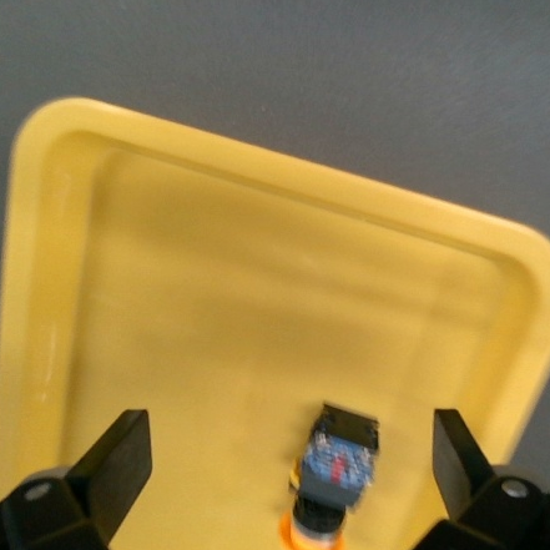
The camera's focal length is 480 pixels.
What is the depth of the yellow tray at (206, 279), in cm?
24.3
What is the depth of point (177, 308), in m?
0.269
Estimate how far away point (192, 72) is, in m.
0.239
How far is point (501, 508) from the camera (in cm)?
9.8
